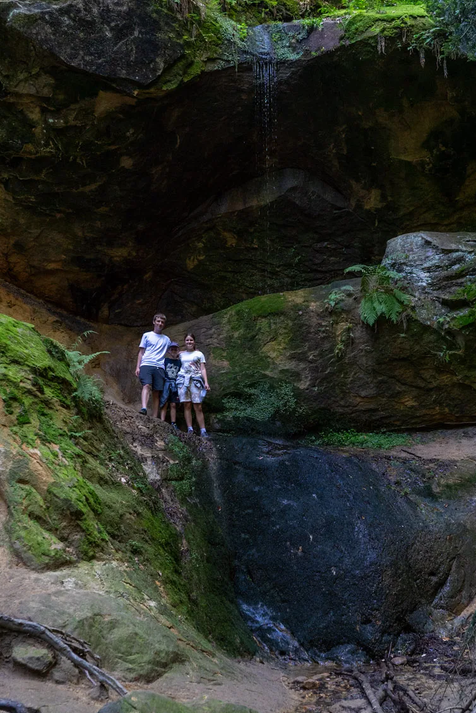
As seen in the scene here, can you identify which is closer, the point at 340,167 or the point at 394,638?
the point at 394,638

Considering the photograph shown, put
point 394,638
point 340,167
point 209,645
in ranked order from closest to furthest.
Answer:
1. point 209,645
2. point 394,638
3. point 340,167

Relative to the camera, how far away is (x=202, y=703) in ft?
16.1

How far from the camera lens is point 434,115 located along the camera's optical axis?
12.5m

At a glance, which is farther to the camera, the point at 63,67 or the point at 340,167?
the point at 340,167

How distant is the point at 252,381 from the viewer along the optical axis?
40.2 feet

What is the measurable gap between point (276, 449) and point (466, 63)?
7198 mm

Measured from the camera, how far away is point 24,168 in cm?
1186

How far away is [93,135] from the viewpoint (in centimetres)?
1163

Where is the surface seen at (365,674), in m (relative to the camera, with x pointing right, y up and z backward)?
(1.55, -3.88, -7.97)

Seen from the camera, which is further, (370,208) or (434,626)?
(370,208)

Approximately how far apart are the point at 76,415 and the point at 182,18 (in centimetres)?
710

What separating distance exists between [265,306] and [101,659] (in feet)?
27.0

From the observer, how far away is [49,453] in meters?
7.02

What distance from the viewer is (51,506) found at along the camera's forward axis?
21.4 feet

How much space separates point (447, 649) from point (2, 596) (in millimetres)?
5788

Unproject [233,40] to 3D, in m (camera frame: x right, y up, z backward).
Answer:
(-0.04, 5.21, -12.26)

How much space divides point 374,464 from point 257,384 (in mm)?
2480

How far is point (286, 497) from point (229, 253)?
564 centimetres

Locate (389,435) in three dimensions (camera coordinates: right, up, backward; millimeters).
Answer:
(2747, -1459, -12319)

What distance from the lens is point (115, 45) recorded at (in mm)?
11013

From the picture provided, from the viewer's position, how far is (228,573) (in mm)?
9278

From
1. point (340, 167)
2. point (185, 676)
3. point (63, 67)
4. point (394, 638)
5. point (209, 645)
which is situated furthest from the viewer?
point (340, 167)
